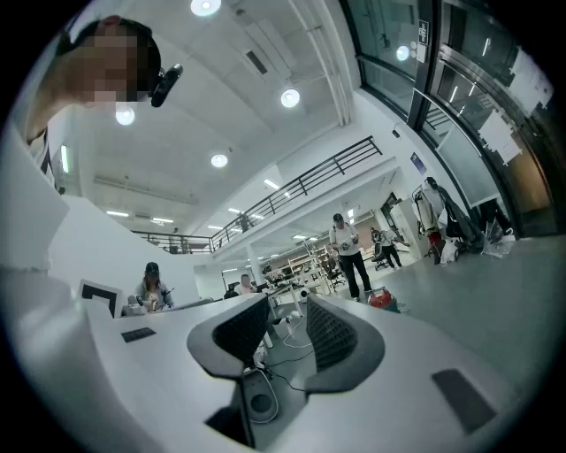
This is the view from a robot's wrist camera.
Ranking point (245, 285) and point (373, 303) by depth, the farther comes out as point (245, 285).
